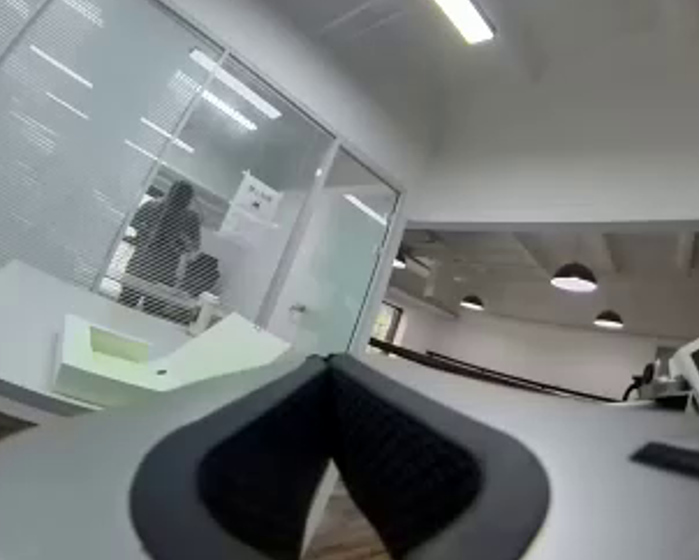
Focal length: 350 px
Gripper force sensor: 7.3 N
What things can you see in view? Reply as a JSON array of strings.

["black gripper fingers", "glass partition", "person behind the glass", "dome-shaped pendant lamps", "ceiling light", "white desk surface", "paper sign"]

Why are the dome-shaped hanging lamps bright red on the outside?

The hanging lamps are dark on the outside, not bright red.

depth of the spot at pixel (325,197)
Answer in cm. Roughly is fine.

265 cm

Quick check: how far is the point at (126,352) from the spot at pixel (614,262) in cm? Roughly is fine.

665 cm

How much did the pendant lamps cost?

Can't tell from the photo.

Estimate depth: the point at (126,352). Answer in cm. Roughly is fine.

79 cm

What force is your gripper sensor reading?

My gripper force sensor is reading 7.3 N.

